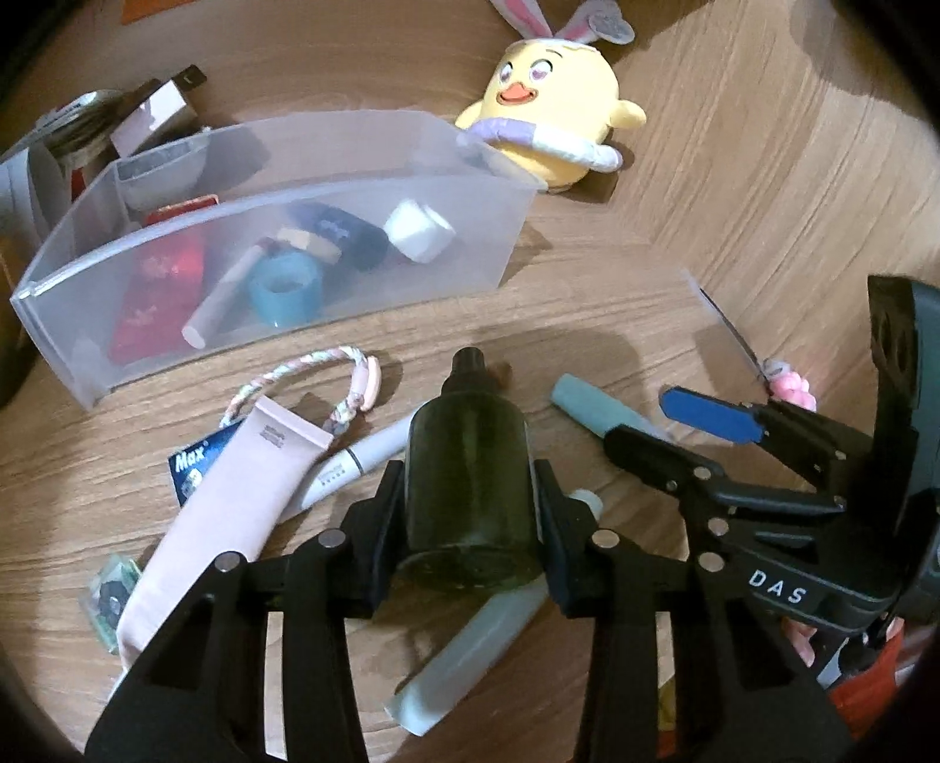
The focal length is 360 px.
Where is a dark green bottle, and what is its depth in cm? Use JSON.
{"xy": [471, 526], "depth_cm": 7.8}
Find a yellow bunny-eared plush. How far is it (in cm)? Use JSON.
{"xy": [559, 83], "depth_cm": 23.9}
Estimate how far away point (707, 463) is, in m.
0.108
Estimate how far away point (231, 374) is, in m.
0.141
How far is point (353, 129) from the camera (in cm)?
21.6
